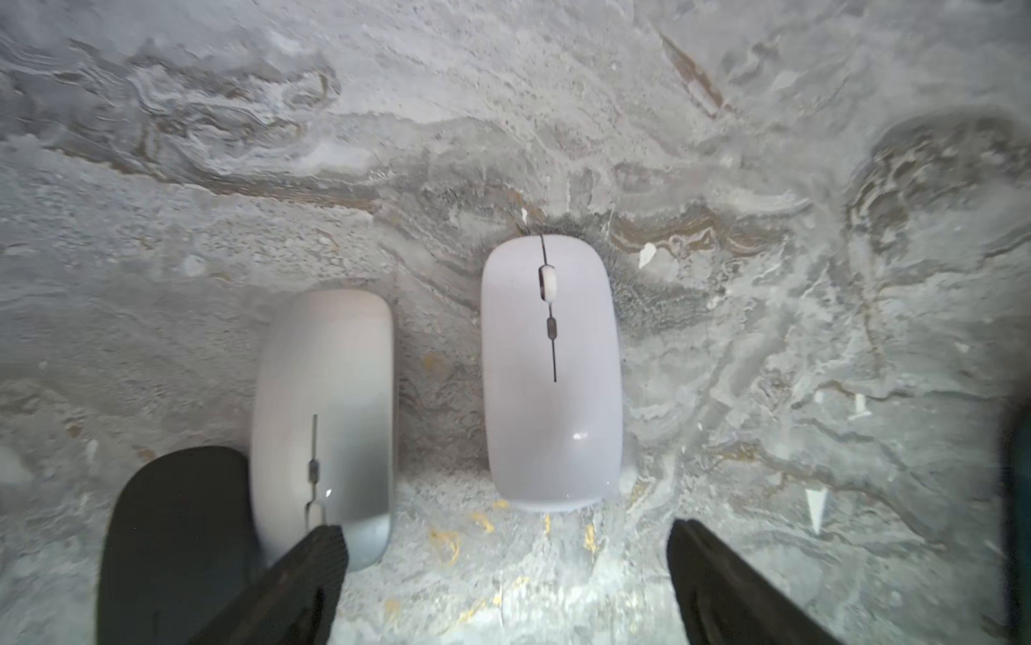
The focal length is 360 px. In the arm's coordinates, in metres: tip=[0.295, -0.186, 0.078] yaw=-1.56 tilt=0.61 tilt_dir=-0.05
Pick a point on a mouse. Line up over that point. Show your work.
Mouse: at (553, 377)
Going straight down, the gripper lands at: (502, 486)
Error right in the picture: about 0.019 m
Error up in the picture: about 0.038 m
Picture right, in the arm's axes = (cos(yaw), sin(yaw)) = (cos(-1.56), sin(-1.56)) = (0.011, -1.000)
Picture up, in the arm's axes = (-sin(yaw), cos(yaw)) = (1.000, 0.011)
Move = error right * picture right + error up * picture up = 0.019 * (0.011, -1.000) + 0.038 * (1.000, 0.011) = (0.038, -0.019) m
Target = tip + move = (0.295, -0.186) + (0.038, -0.019) = (0.333, -0.205) m
Length of the move = sqrt(0.038^2 + (-0.019)^2) = 0.042 m
Lined up before moving (within 0.02 m)? 0.042 >= 0.02, so no
